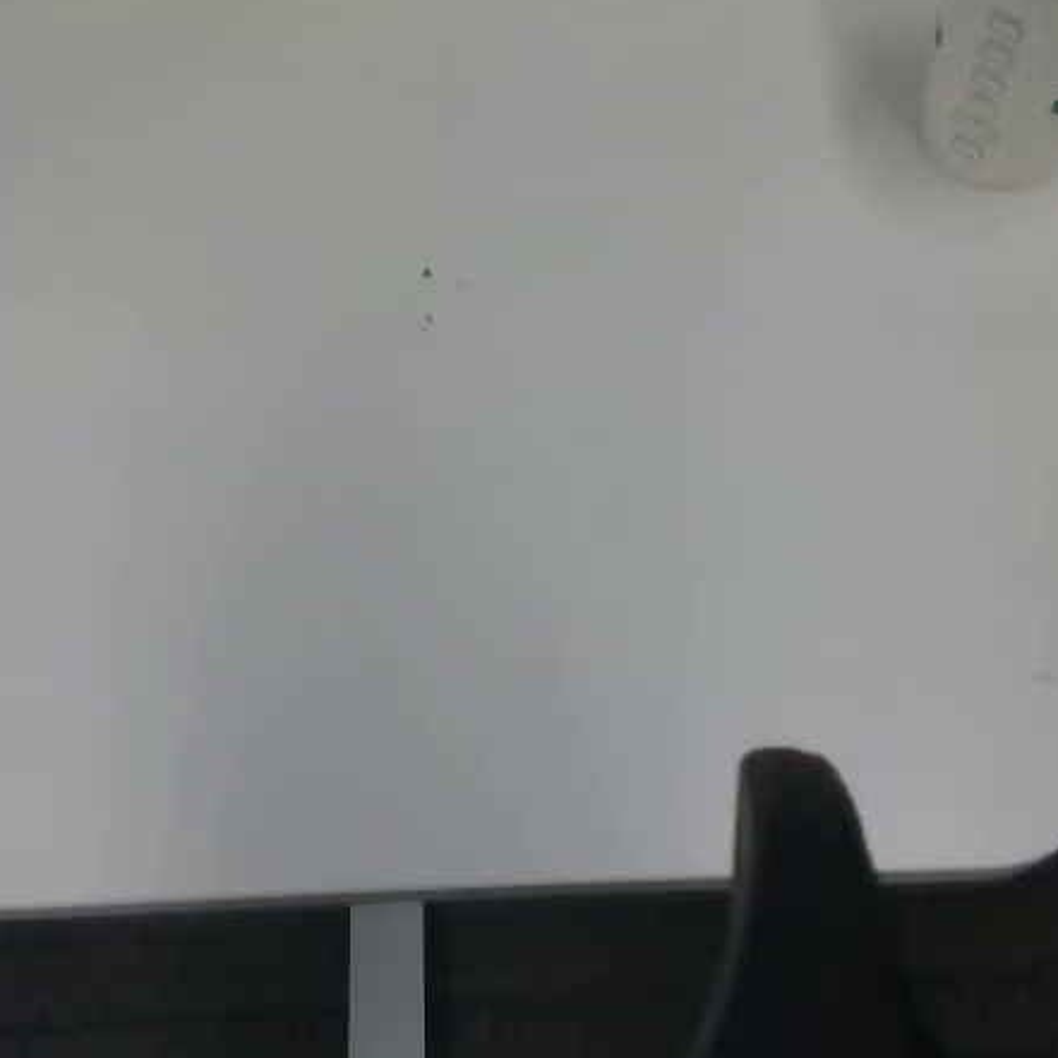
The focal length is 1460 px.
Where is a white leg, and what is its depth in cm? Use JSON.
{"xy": [387, 1008], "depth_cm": 128.3}
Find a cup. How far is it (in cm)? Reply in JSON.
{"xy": [1037, 41], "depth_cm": 48.7}
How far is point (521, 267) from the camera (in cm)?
57.0
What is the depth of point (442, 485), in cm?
53.1
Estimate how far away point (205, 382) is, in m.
0.553
